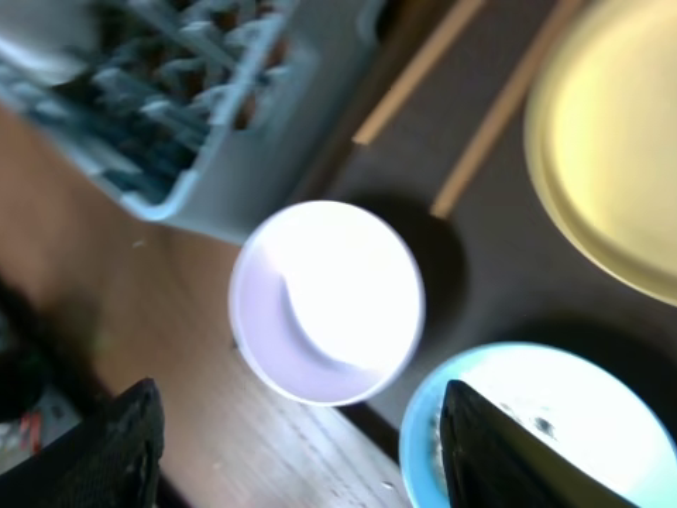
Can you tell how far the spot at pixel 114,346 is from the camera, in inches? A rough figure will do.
15
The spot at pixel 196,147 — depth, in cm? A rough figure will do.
35
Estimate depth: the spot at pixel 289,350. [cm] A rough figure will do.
31
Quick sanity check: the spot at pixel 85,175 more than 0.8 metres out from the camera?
no
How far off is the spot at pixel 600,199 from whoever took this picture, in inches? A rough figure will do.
10
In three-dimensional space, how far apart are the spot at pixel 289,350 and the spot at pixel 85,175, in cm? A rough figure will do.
27
